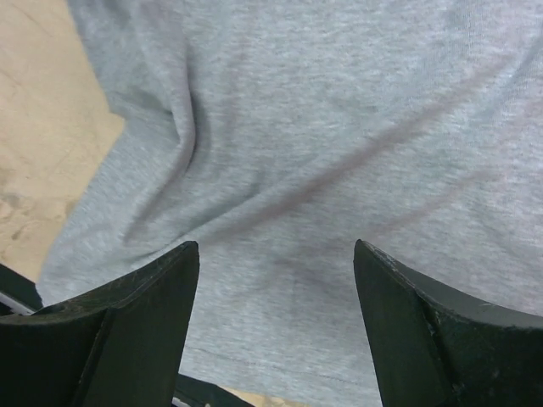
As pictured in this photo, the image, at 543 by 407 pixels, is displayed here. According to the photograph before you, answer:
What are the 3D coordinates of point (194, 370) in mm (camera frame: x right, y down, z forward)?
(-61, 117, 241)

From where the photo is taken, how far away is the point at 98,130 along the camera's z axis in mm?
229

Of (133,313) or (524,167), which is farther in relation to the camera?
(524,167)

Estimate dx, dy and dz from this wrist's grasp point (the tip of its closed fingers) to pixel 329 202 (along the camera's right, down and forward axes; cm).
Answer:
(3.2, -2.2, 5.3)

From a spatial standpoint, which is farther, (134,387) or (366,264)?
(366,264)

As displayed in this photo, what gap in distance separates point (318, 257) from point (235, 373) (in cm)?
10.5

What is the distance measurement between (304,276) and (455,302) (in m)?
0.138

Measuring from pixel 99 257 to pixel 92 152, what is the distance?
0.076 metres

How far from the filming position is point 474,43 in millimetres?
173

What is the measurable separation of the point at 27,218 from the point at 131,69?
0.143 meters

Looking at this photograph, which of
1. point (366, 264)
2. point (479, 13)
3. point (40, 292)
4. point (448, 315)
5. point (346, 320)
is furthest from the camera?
point (40, 292)

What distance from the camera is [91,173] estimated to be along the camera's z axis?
0.772 feet

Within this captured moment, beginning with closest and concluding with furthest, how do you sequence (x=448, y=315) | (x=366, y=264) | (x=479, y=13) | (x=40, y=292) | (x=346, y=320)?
(x=448, y=315) < (x=366, y=264) < (x=479, y=13) < (x=346, y=320) < (x=40, y=292)

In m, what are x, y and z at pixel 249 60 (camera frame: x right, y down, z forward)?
(-0.017, -0.089, 0.200)

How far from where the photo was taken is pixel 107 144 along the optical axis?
9.03 inches

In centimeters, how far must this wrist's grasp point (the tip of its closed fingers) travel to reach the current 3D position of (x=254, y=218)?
6.7

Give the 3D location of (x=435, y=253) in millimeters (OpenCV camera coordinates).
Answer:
(92, 26, 193)

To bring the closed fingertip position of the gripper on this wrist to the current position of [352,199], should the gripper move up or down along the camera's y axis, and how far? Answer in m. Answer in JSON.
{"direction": "up", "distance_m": 0.023}

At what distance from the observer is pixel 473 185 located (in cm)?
18.3

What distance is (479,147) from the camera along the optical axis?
0.180m

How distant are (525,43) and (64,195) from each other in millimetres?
304

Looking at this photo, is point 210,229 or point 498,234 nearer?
point 498,234

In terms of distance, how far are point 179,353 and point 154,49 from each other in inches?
7.25

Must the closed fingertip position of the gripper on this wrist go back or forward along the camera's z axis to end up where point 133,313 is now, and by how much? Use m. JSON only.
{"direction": "back", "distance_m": 0.067}

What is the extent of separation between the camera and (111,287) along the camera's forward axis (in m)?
0.092

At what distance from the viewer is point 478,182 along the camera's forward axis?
18.2 cm

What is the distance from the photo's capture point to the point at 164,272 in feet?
0.343
